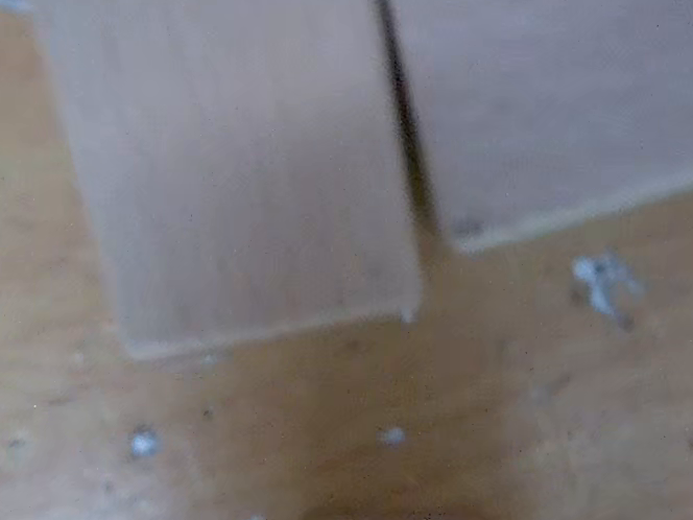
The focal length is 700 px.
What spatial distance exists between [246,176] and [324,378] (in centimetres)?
2.6

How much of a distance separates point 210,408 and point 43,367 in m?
0.020

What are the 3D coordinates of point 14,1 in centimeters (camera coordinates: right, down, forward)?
(-3.3, -2.4, 7.6)

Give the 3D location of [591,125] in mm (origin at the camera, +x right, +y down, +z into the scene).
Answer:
(22, -11, 64)

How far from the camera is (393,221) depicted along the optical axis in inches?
2.57

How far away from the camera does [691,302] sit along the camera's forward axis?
8.1 cm

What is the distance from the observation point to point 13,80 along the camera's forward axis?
7.7 cm

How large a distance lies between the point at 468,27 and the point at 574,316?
34mm

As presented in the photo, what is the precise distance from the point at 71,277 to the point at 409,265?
0.129ft

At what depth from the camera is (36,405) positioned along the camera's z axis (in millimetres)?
82

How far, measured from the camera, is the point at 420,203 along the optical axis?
0.075 meters

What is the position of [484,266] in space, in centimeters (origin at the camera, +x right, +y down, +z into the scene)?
(1.6, 0.1, 7.9)

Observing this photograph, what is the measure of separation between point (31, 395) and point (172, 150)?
0.036 metres

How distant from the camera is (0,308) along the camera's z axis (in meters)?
0.081

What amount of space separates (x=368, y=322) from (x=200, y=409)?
2.2cm

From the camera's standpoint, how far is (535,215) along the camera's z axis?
6.5 cm

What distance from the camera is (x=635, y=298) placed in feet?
0.264

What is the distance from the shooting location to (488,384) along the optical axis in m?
0.081
